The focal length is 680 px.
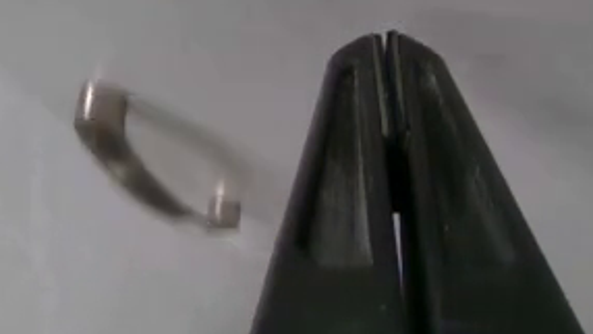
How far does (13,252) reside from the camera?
1.147 meters

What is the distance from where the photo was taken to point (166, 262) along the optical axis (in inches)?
42.36

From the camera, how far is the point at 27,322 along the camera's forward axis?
1104 mm

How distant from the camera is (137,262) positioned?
3.569 ft

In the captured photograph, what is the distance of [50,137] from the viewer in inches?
47.00

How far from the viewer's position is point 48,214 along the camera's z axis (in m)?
1.153

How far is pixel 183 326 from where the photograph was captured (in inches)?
40.90

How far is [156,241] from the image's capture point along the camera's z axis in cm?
108.9
